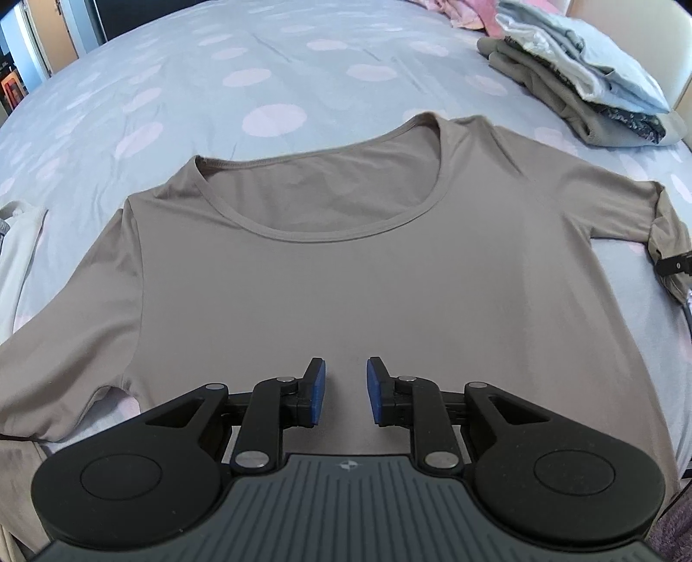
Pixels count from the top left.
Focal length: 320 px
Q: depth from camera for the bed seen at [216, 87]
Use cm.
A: I'd say 36.8cm.
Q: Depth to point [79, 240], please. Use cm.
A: It's 23.7cm away.
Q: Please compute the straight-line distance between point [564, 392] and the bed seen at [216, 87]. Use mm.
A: Just about 526mm.
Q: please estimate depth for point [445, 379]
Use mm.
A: Roughly 188mm from the viewpoint.
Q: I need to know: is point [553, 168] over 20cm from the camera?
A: Yes
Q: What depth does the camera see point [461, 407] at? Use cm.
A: Approximately 9.0cm.
